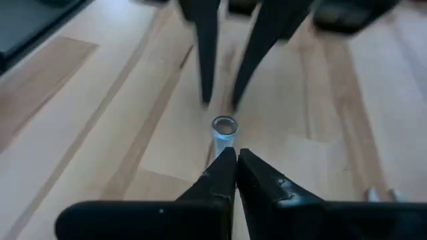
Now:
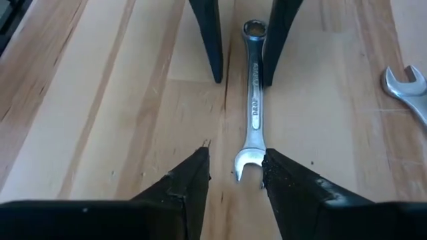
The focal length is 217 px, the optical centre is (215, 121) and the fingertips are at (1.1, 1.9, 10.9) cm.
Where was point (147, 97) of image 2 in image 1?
[112, 183]
